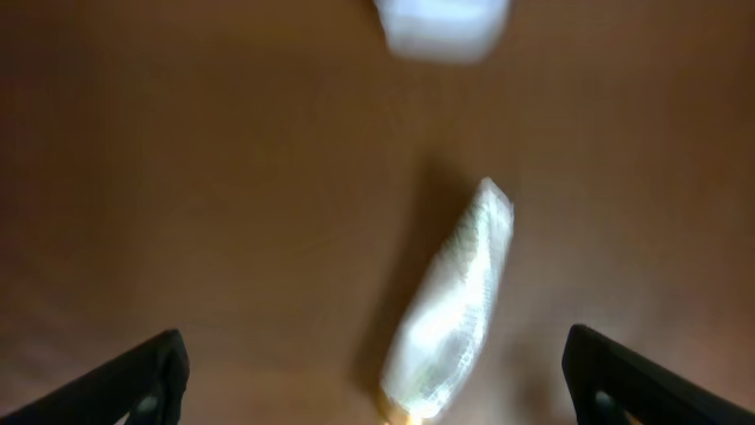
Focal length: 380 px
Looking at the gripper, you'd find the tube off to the right in this shot.
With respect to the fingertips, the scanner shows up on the right side of the frame.
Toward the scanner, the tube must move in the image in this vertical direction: up.
